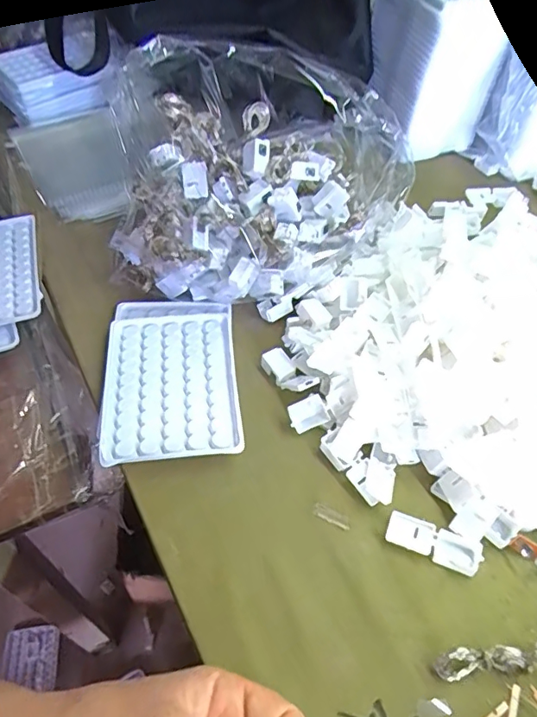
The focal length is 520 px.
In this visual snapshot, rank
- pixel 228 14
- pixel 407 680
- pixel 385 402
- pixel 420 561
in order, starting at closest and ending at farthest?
pixel 407 680 → pixel 420 561 → pixel 385 402 → pixel 228 14

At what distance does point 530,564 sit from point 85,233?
0.45 m

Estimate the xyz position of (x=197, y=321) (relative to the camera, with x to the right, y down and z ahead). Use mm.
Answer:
(-57, -29, 414)

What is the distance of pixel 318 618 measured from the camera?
11.62 inches

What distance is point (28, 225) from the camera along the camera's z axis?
47.7cm

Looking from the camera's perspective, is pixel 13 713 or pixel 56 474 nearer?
pixel 13 713

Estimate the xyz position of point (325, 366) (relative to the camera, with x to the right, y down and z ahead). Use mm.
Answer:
(38, 6, 350)

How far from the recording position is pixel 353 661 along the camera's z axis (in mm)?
284

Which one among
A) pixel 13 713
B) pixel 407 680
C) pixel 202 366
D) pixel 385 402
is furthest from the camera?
pixel 202 366

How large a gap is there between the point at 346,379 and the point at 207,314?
13.1 cm

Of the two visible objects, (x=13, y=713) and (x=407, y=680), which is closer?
(x=13, y=713)

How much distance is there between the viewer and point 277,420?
0.37 m

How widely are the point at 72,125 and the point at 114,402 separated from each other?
1.353ft

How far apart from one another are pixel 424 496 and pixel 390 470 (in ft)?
0.09

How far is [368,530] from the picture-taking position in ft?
1.06

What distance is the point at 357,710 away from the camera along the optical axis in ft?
0.89

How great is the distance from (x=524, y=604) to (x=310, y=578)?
0.417 feet

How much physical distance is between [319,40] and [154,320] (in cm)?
39.1

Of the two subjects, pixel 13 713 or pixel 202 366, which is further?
pixel 202 366

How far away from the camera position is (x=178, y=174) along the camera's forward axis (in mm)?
388

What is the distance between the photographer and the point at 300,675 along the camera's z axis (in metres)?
0.28

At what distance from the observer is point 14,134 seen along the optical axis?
568 millimetres

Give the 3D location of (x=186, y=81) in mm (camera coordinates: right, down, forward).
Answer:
(-72, -240, 448)
